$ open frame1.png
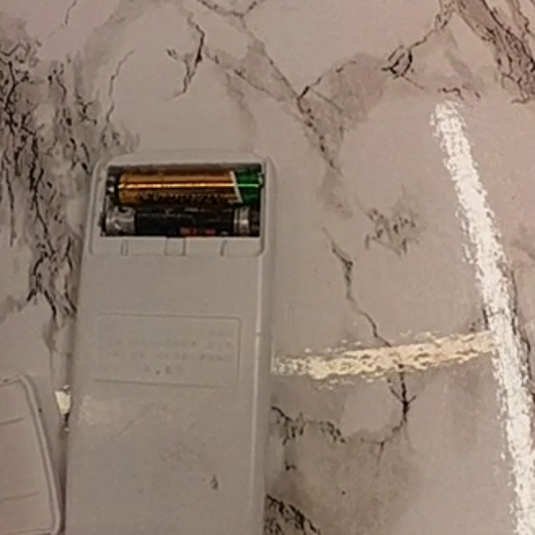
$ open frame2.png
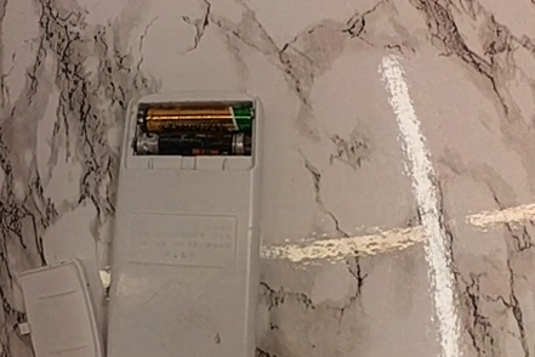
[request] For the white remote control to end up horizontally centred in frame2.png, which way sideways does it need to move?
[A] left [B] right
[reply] B
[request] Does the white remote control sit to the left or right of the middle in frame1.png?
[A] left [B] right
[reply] A
